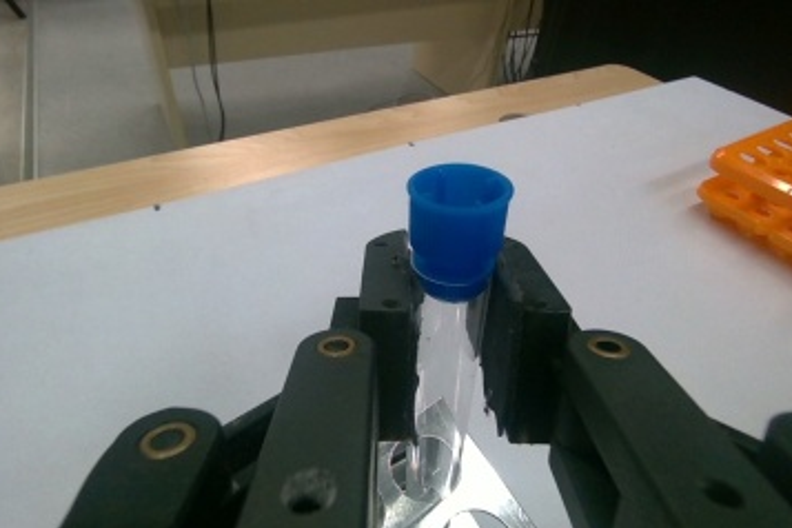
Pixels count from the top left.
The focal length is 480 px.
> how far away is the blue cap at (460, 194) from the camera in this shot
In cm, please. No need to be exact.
9 cm from the camera.
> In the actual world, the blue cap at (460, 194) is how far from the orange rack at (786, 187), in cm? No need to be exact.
Somewhere around 32 cm.
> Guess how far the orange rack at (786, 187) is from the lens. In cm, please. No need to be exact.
Maybe 30 cm.
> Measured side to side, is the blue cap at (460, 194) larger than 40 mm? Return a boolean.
false
